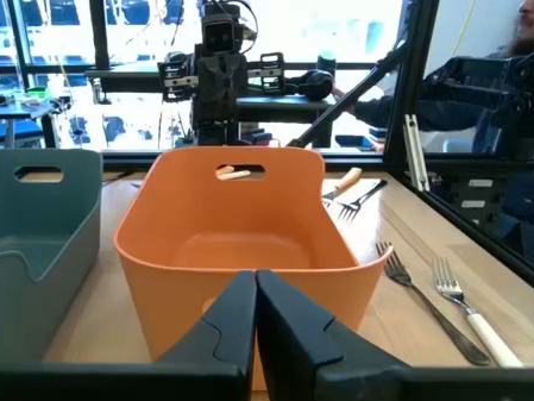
(1) Is the gap between the fingertips and the handle located at [507, 357] smaller than 15 centimeters? True or false?
Solution: False.
